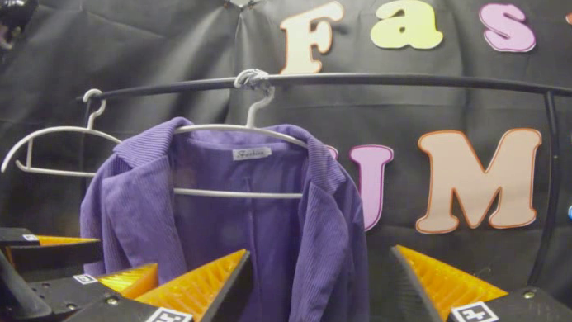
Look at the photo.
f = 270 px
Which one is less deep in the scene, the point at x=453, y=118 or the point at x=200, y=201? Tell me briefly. The point at x=200, y=201 is nearer.
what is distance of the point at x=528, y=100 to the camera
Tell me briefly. Around 49.0cm.
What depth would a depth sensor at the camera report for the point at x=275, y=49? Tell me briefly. 92.0cm, roughly.
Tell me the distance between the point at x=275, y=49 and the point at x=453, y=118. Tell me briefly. About 69.2cm apart.
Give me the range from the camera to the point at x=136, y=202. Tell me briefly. 22.4cm, roughly.
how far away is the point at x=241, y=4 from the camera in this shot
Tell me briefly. I'd estimate 108.4cm.
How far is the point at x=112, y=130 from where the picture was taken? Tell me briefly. I'd estimate 60.8cm.
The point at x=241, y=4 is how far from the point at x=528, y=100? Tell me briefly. Around 130.6cm, point to point.
